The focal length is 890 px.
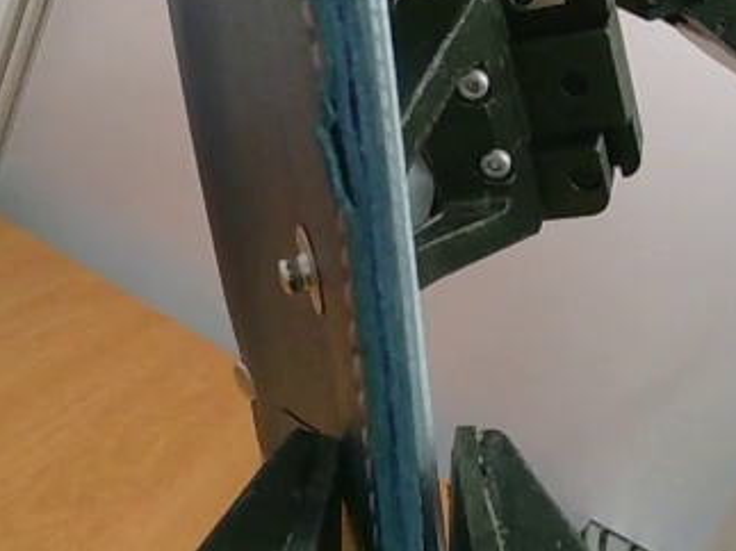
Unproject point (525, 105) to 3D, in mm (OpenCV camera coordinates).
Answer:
(40, -43, 221)

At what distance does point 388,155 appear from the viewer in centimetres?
7.7

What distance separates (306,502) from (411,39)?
0.133m

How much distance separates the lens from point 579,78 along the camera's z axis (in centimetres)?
21.6

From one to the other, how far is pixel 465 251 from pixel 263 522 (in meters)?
0.135

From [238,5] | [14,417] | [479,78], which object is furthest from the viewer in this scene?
[14,417]

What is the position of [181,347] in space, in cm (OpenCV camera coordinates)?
(-17.3, 6.4, 84.9)

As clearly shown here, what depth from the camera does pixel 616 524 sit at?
2.852ft

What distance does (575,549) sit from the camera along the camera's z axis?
0.224 feet

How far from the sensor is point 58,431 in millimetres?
688

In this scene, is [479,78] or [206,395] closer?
[479,78]

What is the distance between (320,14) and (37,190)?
37.08 inches

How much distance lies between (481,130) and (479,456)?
13.4 cm

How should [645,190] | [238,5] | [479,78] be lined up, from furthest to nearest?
[645,190]
[479,78]
[238,5]

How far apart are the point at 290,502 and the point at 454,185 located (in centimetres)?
14.7

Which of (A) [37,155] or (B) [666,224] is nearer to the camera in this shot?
(B) [666,224]

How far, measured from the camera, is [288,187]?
0.307 feet

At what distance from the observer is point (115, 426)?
0.719 m

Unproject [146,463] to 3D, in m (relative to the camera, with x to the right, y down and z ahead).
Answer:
(-0.166, 0.139, 0.698)

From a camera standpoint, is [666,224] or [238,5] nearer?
[238,5]

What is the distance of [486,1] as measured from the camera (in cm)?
19.7

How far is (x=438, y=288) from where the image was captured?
84.4 centimetres
